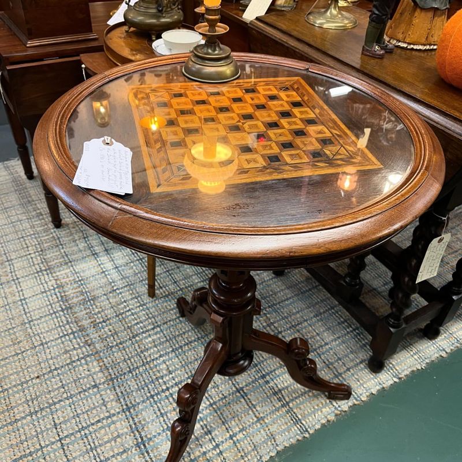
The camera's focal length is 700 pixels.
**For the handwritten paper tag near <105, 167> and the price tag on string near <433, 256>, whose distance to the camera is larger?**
The price tag on string

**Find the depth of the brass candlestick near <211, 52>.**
1.39m

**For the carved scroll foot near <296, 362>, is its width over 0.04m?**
Yes

